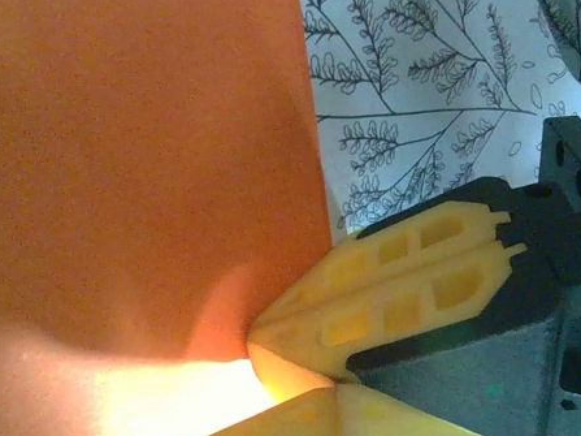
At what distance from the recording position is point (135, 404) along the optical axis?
11.2 cm

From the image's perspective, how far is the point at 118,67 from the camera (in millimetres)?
86

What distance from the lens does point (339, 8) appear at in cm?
10.5

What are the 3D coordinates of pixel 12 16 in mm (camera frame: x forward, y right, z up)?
(76, -40, 29)

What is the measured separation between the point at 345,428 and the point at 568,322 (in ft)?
0.137

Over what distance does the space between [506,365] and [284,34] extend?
0.073 metres

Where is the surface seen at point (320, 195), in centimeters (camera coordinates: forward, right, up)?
(12.1, 0.7, 0.5)

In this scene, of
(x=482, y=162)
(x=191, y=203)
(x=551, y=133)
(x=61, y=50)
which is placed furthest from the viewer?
(x=482, y=162)

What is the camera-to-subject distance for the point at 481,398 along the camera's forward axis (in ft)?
0.280

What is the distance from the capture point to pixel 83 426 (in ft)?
0.350

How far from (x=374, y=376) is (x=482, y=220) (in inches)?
1.62

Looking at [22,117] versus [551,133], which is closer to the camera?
[22,117]

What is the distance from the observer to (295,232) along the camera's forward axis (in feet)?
0.394

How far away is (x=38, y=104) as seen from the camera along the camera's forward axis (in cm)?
8.2

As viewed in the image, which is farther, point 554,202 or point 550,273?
point 554,202

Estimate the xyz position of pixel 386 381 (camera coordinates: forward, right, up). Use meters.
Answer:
(0.087, 0.017, -0.029)

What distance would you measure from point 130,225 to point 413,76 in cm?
7.5

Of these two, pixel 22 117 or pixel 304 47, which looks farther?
pixel 304 47

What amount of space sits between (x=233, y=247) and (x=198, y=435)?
1.96 inches

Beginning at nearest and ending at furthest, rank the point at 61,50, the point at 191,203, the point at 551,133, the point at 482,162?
the point at 61,50 < the point at 191,203 < the point at 551,133 < the point at 482,162

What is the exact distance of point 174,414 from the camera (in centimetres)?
11.9

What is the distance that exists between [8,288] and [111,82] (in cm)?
3.9

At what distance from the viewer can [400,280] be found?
0.336 ft
